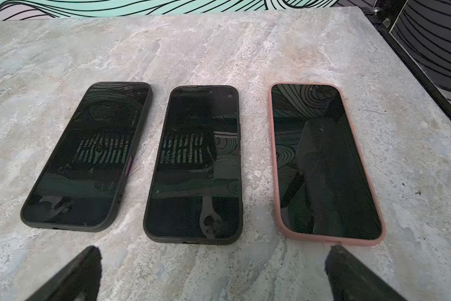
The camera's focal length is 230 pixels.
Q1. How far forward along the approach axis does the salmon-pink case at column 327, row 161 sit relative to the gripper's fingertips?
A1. 9.7 centimetres

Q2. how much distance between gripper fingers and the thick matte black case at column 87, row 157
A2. 15.8 centimetres

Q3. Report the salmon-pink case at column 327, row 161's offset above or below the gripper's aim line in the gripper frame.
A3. down 2.1 centimetres

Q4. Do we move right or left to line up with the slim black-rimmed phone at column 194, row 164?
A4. left

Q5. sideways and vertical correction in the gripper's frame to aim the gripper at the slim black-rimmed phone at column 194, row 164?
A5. left 1.2 centimetres, then down 2.8 centimetres

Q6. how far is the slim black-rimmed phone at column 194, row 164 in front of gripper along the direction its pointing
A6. 10.3 centimetres

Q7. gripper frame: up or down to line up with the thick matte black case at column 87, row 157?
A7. down

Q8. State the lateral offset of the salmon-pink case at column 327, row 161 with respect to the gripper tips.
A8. right 10.0 centimetres

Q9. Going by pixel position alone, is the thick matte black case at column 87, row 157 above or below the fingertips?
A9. above

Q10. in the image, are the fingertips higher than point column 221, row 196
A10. no

